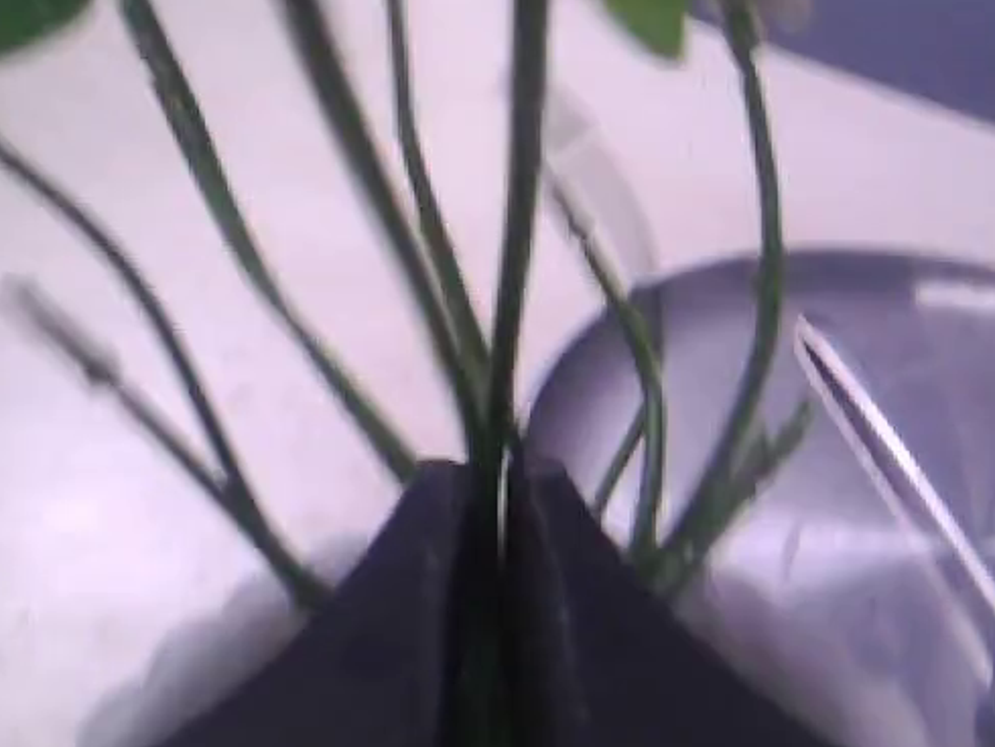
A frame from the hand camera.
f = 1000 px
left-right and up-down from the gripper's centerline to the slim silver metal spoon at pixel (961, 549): Right 12.9 centimetres, down 9.7 centimetres.
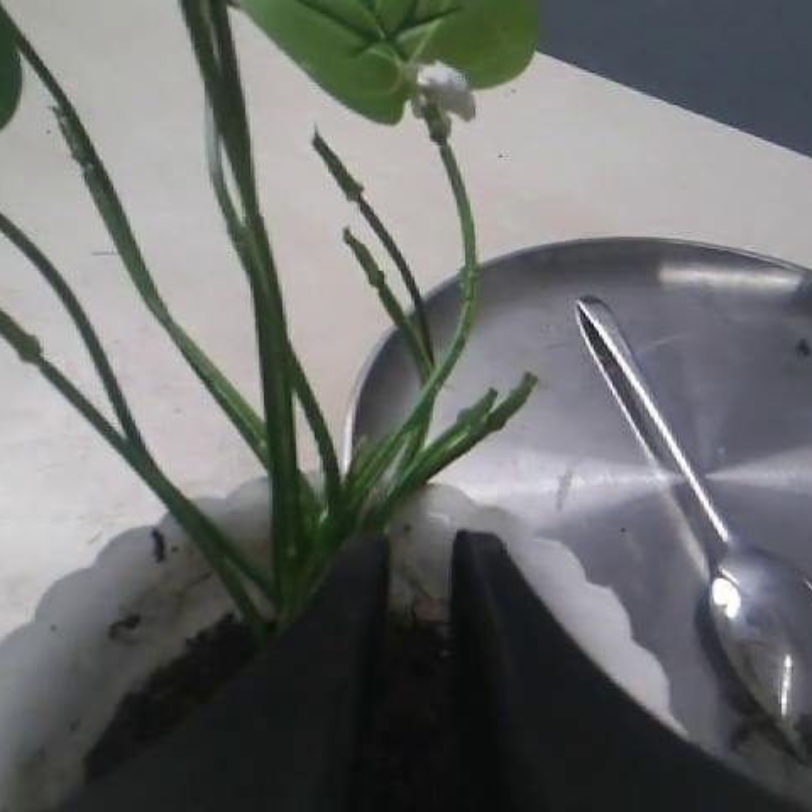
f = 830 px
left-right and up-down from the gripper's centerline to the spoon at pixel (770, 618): Right 10.4 centimetres, down 8.5 centimetres.
